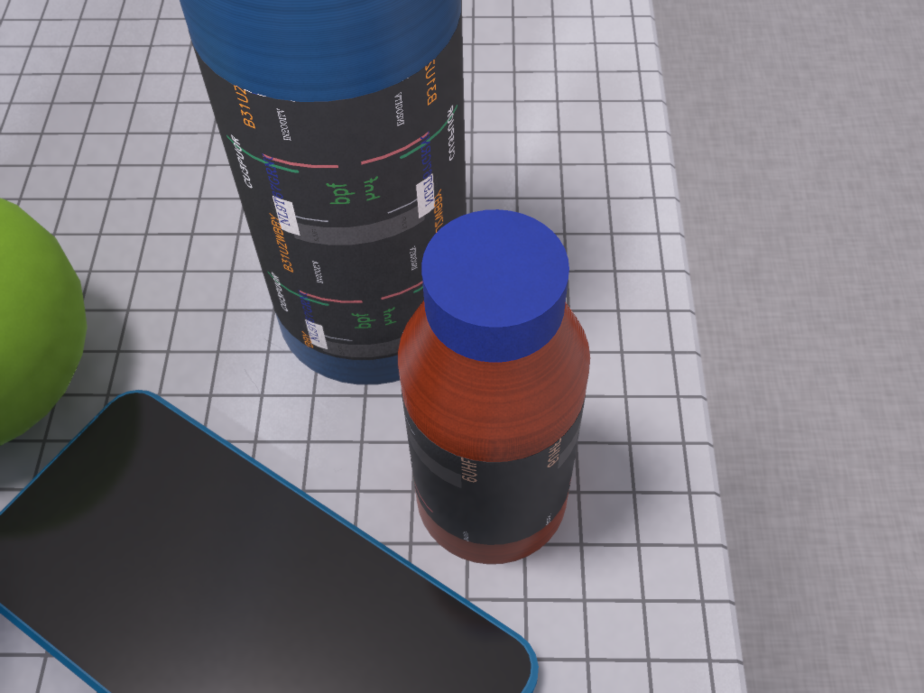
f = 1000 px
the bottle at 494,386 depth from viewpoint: 21.1 cm
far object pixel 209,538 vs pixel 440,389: Pixel 209,538
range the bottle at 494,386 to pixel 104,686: 13.6 cm
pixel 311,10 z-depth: 19.7 cm
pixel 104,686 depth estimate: 25.9 cm
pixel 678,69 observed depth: 173.3 cm
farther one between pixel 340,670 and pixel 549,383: Pixel 340,670
